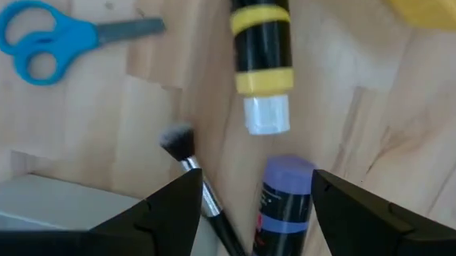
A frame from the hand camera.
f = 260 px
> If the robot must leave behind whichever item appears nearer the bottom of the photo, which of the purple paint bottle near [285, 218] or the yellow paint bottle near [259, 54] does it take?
the yellow paint bottle
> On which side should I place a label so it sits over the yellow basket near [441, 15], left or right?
right
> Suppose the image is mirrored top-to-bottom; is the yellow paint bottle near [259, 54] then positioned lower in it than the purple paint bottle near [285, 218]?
yes
